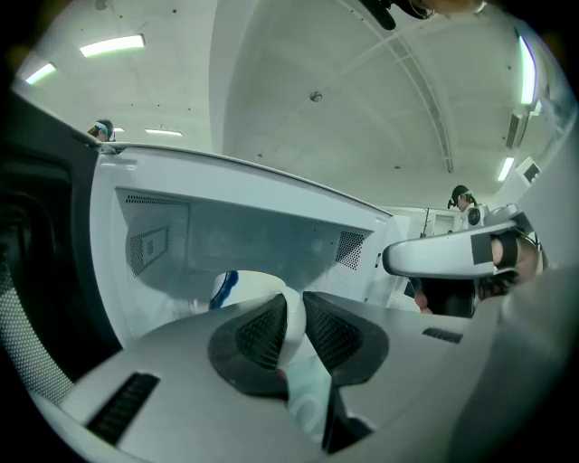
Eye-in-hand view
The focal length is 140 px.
pixel column 253, row 197 depth - 4.0 in
distance from camera to pixel column 367, row 147 - 126.8 in
pixel column 183, row 137 distance to camera - 130.1 in
